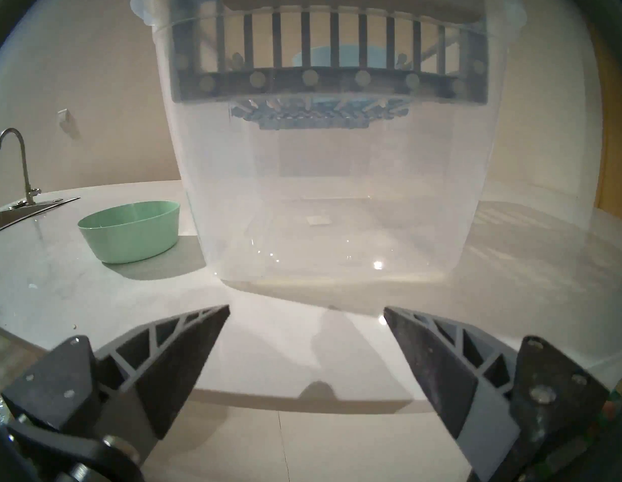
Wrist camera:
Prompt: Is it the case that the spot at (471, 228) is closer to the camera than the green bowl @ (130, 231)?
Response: no

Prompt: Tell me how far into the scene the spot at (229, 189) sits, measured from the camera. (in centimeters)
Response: ~17.3 cm

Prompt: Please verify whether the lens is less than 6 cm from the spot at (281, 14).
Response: no

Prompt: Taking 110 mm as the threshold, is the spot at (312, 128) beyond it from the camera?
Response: yes

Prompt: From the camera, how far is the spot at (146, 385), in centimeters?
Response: ~5.8 cm

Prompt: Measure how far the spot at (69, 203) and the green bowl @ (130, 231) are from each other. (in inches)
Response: ~26.7 in

